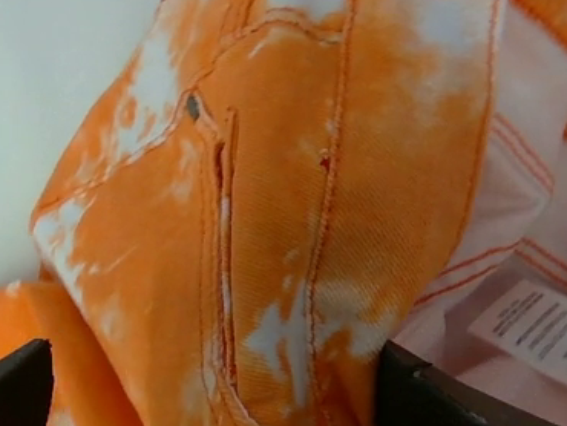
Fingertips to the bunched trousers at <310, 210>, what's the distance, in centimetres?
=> About 4.4 centimetres.
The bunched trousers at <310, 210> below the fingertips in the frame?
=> No.
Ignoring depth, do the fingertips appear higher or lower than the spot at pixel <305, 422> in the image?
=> Higher.
